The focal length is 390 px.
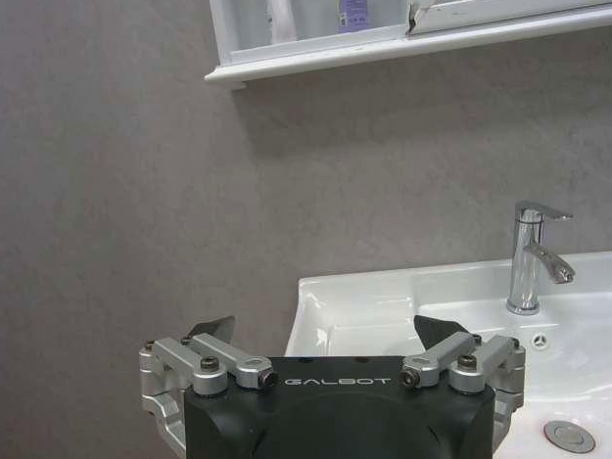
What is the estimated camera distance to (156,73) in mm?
686

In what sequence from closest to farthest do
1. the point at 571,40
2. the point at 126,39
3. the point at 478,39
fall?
the point at 478,39
the point at 571,40
the point at 126,39

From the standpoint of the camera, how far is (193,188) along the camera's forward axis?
736mm

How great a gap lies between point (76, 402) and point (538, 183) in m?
1.10

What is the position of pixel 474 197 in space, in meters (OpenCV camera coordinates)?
(0.300, -0.057, 0.688)

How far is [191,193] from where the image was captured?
0.74 metres

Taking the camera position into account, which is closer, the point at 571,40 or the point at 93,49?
the point at 571,40

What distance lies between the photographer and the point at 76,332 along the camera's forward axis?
2.799 feet

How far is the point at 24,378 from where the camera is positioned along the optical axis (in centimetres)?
90.5

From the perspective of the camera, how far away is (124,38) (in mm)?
674

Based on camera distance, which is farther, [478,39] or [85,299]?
[85,299]

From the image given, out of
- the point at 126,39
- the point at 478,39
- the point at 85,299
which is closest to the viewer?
the point at 478,39

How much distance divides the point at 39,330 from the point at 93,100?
537 mm

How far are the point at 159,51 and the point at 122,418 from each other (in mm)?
823

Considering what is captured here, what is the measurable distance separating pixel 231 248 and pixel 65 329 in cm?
44.7

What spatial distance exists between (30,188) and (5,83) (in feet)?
0.65

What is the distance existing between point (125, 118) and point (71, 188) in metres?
0.19

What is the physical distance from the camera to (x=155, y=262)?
787 millimetres

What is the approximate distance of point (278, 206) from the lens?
2.388 ft

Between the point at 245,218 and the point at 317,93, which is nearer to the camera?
the point at 317,93

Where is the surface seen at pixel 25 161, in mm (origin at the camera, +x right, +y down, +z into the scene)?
(-553, -133, 754)

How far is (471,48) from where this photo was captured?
24.53 inches

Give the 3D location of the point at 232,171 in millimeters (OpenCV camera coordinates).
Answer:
(-137, -107, 719)
